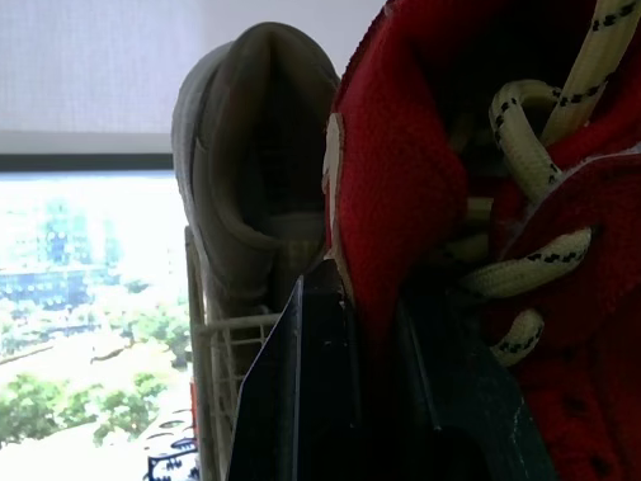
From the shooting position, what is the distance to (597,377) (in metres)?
0.081

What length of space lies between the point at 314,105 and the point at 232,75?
3.3cm

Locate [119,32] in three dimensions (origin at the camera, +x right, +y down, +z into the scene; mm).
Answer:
(-326, -339, 797)

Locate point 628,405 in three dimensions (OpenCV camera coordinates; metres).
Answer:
(0.051, 0.027, 0.083)

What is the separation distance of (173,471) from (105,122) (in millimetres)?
564

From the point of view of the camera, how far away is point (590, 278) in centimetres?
7.6

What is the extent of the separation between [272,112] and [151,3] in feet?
2.452

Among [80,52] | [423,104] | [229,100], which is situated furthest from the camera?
[80,52]

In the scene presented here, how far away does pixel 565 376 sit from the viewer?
0.081 meters

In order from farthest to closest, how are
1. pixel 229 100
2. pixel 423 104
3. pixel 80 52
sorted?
1. pixel 80 52
2. pixel 229 100
3. pixel 423 104

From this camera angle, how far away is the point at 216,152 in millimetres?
185

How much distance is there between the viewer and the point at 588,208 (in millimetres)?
72

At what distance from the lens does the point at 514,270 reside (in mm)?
75

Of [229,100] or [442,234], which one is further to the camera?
[229,100]

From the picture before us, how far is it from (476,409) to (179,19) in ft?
2.900

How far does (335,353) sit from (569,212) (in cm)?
3.9

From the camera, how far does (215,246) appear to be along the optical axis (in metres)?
0.189

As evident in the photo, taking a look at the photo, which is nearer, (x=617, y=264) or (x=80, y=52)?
(x=617, y=264)

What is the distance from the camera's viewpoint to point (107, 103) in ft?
2.643

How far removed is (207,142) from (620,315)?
14.7 centimetres

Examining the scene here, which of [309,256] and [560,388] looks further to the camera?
[309,256]

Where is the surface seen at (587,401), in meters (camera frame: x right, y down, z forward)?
(0.043, 0.026, 0.080)

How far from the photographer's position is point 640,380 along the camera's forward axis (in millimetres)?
85
